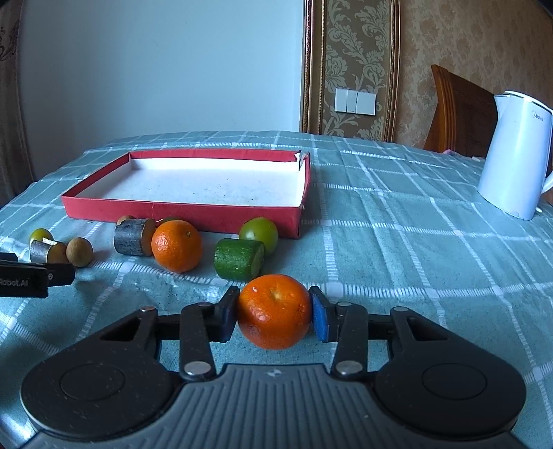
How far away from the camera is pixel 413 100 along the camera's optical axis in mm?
938

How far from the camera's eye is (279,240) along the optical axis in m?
0.25

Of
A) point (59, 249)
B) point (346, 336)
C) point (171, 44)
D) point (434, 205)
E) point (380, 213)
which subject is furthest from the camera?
point (171, 44)

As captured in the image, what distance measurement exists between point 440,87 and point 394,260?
1.10m

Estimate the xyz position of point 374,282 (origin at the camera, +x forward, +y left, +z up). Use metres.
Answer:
(0.203, -0.084, -0.043)

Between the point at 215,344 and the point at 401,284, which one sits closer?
the point at 215,344

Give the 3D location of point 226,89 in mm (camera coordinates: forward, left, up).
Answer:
(840, 178, 517)

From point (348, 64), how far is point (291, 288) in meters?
0.95

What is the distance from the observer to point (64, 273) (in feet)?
0.52

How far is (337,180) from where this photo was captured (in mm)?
393

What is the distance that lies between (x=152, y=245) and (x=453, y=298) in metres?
0.26

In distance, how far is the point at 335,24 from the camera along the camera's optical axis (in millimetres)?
692

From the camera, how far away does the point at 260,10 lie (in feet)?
2.26

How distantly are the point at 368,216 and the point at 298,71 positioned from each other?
30.10 inches

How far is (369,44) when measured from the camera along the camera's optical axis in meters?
0.75

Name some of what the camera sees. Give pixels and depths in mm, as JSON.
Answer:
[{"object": "teal check cloth", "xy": [397, 249], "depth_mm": 242}, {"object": "cucumber chunk", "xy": [238, 259], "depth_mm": 188}]

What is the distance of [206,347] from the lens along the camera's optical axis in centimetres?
6.5
